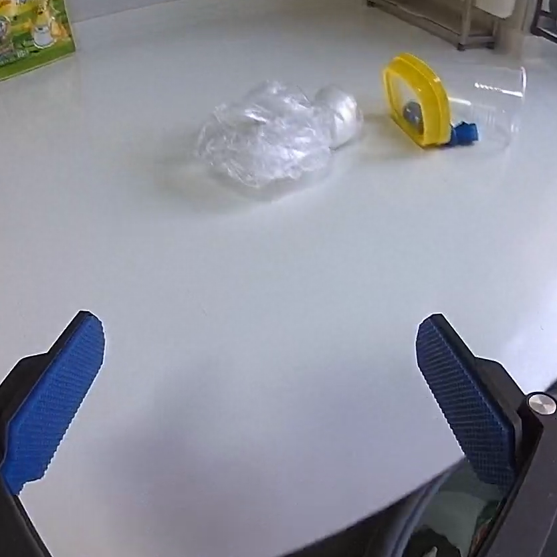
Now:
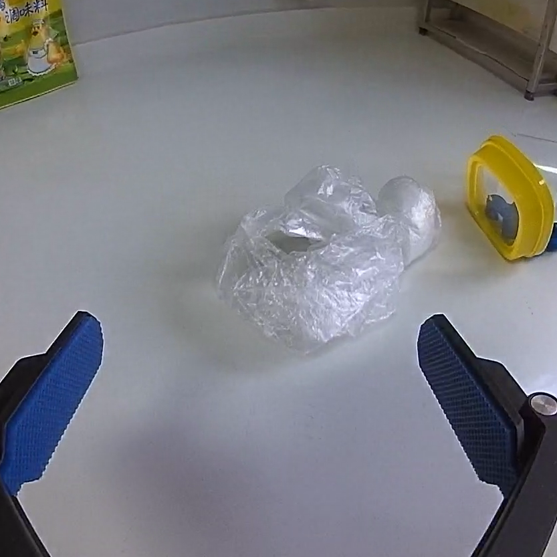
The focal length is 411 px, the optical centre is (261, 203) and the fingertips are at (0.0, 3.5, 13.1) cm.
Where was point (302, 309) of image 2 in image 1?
[255, 158]
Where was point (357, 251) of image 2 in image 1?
[295, 126]
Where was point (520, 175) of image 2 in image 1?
[420, 76]
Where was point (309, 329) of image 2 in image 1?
[260, 170]
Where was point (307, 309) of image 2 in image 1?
[258, 158]
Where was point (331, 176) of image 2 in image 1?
[275, 84]
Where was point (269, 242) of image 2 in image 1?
[231, 121]
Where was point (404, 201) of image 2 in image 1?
[331, 99]
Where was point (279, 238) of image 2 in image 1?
[238, 116]
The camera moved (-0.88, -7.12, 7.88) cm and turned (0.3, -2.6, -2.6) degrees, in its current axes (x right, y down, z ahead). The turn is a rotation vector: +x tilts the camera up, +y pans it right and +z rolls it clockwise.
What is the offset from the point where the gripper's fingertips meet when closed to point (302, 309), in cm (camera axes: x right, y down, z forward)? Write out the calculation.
Match in image 1: (255, 158)
Lens distortion: small
With the camera's turn undone = (255, 158) rotated by (-0.3, 2.6, 2.6) degrees = (276, 160)
Disparity in y = 160 - 309 = -149 px
Pixels from centre = 160 - 203 = -43 px
Depth = (focal length * move down - pixels from centre * move ahead) / disparity = (411 * (-7.12) - (-43) * 7.88) / (-149) = (-2926.32 - (-338.84)) / (-149) = -2587.48 / (-149) = 17.4 cm
Right of the camera = (x - centre x) * depth / focal length = (302 - 261) * 17.4 / 411 = 1.7 cm
Down from the camera = (y - centre y) * depth / focal length = (309 - 203) * 17.4 / 411 = 4.5 cm
Offset = (right, down, depth) - fingertips = (1.7, 4.5, 17.4) - (0.0, 3.5, 13.1) = (1.7, 1.0, 4.3) cm
Would the fingertips close on that exact spot? no
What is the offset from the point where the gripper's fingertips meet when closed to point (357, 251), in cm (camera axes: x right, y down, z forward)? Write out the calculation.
Match in image 1: (295, 126)
Lens distortion: small
With the camera's turn undone = (295, 126) rotated by (-0.3, 2.6, 2.6) degrees = (317, 130)
Disparity in y = 130 - 251 = -121 px
Pixels from centre = 130 - 203 = -73 px
Depth = (focal length * move down - pixels from centre * move ahead) / disparity = (411 * (-7.12) - (-73) * 7.88) / (-121) = (-2926.32 - (-575.24)) / (-121) = -2351.08 / (-121) = 19.4 cm
Right of the camera = (x - centre x) * depth / focal length = (357 - 261) * 19.4 / 411 = 4.5 cm
Down from the camera = (y - centre y) * depth / focal length = (251 - 203) * 19.4 / 411 = 2.3 cm
Offset = (right, down, depth) - fingertips = (4.5, 2.3, 19.4) - (0.0, 3.5, 13.1) = (4.5, -1.2, 6.3) cm
Would the fingertips close on that exact spot? no
